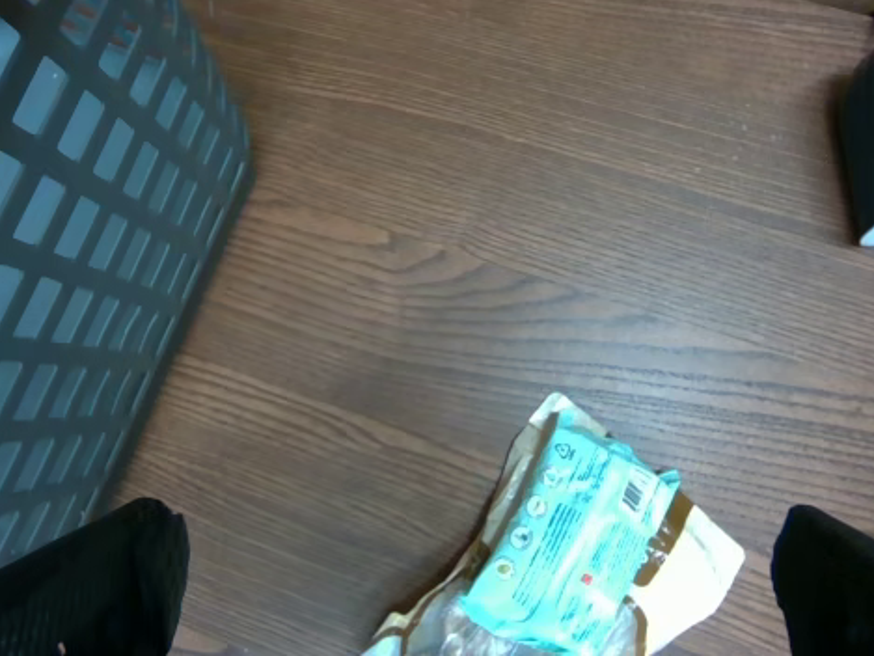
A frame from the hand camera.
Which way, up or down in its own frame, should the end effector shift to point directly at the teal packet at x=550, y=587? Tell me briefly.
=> It's down in the gripper's frame.
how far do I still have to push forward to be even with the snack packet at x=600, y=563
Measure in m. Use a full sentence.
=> Only counting the approach direction, the snack packet at x=600, y=563 is forward of the fingertip plane by 0.169 meters.
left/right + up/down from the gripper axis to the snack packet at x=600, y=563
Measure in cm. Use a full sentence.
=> The gripper should go 7.3 centimeters to the right and 19.3 centimeters down.
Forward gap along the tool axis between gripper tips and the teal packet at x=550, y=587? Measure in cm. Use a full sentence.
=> In the gripper's forward direction, the gap from the tips to the teal packet at x=550, y=587 measures 16.2 centimeters.
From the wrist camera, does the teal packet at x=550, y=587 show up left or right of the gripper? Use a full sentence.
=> The side of the gripper that the teal packet at x=550, y=587 is on is the right.
